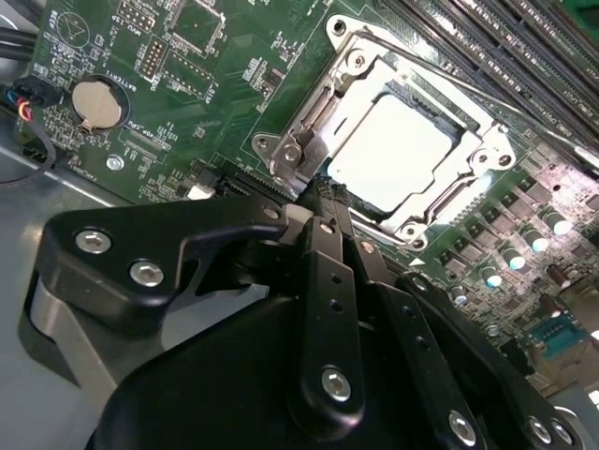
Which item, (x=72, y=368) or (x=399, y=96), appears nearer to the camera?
(x=72, y=368)

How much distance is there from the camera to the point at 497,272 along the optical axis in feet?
0.638

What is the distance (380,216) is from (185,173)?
0.310 feet

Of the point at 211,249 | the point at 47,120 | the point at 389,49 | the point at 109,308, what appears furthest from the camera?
the point at 47,120

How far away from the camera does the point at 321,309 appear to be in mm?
79

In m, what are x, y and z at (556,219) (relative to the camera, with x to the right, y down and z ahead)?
(0.123, -0.002, 0.175)

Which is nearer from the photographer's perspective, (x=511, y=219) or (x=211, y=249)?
(x=211, y=249)

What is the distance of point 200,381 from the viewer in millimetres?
60

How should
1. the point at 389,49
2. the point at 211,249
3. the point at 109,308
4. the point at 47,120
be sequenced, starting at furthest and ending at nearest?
1. the point at 47,120
2. the point at 389,49
3. the point at 211,249
4. the point at 109,308

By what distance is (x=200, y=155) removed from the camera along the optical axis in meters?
0.169

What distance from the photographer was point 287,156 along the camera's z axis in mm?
162

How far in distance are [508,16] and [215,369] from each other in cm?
15.4

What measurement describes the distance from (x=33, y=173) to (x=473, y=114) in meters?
0.183

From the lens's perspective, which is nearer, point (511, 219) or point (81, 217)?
point (81, 217)

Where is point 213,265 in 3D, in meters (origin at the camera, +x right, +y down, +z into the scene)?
(-0.024, 0.012, 0.104)

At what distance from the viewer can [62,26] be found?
0.142 metres

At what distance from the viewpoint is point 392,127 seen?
0.152 m

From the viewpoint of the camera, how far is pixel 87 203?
0.171 metres

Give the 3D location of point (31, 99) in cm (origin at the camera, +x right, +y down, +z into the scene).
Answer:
(-10.2, -4.7, 14.1)

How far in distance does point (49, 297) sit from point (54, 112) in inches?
4.92

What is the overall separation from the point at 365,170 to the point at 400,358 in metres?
0.099

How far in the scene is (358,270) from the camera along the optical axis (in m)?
0.111

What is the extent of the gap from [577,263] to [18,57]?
0.945ft
